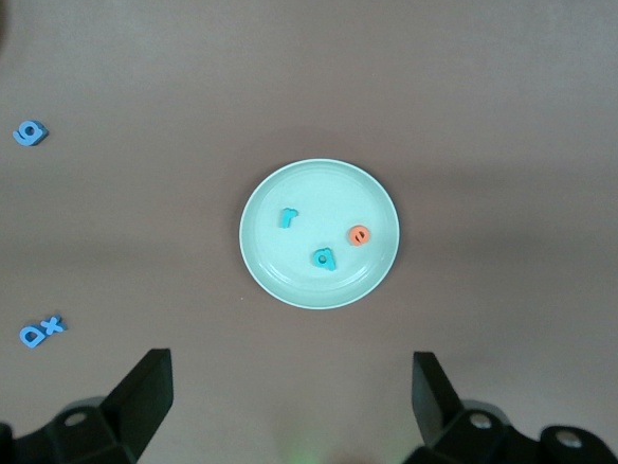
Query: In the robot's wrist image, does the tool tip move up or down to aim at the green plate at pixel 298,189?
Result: It's up.
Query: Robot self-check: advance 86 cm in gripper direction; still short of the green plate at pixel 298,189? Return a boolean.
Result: false
